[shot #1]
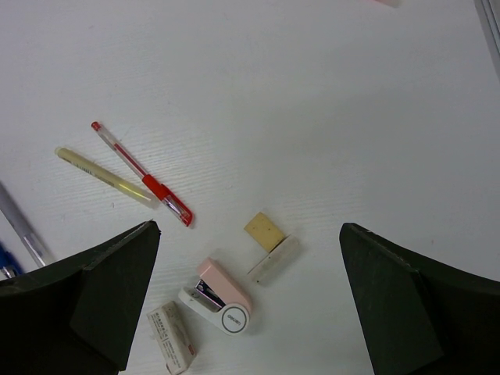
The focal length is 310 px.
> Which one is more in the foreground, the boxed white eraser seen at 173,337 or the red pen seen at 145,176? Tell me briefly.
Closer: the boxed white eraser
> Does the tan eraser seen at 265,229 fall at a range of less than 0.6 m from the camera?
Yes
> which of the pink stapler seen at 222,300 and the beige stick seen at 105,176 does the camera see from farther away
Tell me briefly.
The beige stick, by depth.
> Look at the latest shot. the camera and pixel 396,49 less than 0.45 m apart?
Yes
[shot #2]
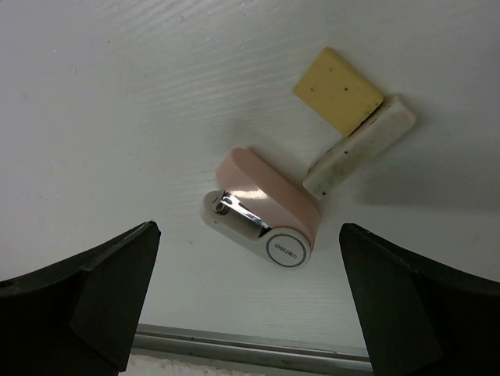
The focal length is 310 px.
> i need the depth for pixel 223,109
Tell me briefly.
Looks like 0.160 m.
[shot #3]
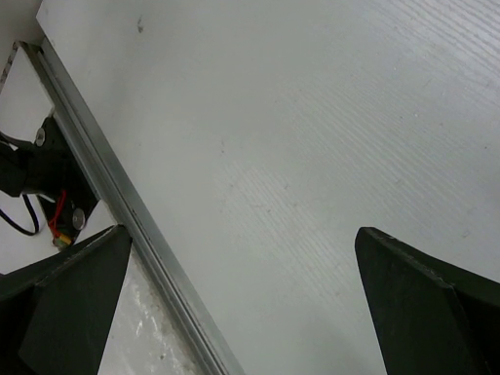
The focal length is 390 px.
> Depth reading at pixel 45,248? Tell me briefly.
The depth is 0.583 m.
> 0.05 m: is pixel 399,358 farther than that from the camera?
Yes
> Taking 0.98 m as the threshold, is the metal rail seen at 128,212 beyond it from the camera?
No
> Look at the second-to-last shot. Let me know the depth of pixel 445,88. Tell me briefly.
About 0.123 m from the camera.
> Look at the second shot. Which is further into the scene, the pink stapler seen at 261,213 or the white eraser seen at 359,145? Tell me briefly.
The pink stapler is deeper.
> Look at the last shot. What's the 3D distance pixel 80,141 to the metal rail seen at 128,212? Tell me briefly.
Best guess: 0.153 m.
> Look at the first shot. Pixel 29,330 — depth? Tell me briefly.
0.064 m from the camera.
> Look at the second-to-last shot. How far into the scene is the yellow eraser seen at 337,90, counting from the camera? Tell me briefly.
0.127 m or so.
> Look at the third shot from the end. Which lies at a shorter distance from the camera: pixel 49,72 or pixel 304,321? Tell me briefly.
Pixel 304,321, I think.
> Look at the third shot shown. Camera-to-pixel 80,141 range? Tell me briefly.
Around 0.542 m.
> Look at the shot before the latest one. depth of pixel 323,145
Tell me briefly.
That's 0.151 m.
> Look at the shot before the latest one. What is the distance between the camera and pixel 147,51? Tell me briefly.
0.160 m from the camera.
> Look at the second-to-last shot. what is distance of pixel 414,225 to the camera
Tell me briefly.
Close to 0.154 m.
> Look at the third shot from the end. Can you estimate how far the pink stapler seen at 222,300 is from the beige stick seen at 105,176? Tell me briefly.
Straight line: 0.165 m.
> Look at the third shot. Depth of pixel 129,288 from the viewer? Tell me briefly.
The depth is 0.447 m.
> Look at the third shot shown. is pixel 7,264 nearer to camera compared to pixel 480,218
No
